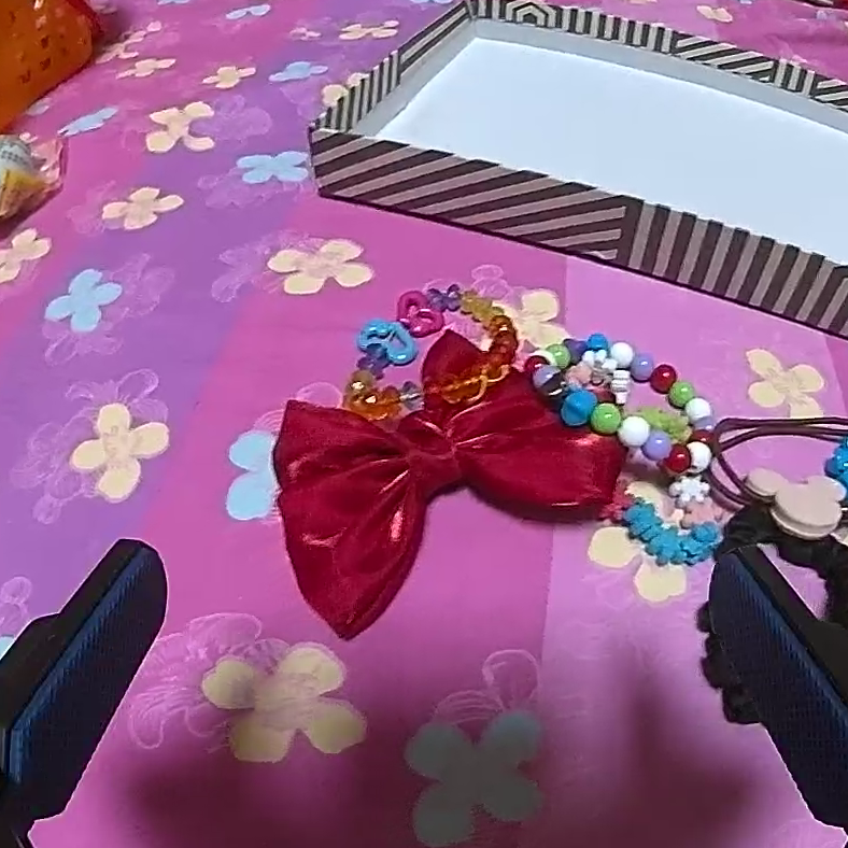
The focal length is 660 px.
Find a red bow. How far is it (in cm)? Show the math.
Pixel: (357, 483)
Endpoints: (285, 537), (546, 405)
Apparent size = √((546 - 285)² + (537 - 405)²) = 292 px
Real size ≈ 8.7 cm
Distance = focal length × real size / apparent size = 660 × 8.7 / 292 = 19.7 cm
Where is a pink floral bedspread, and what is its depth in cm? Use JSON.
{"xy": [489, 833], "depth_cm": 13.9}
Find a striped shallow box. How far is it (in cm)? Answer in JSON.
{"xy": [722, 259], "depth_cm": 24.8}
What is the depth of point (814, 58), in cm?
47.2
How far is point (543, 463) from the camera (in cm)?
19.1
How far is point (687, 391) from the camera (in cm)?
22.3
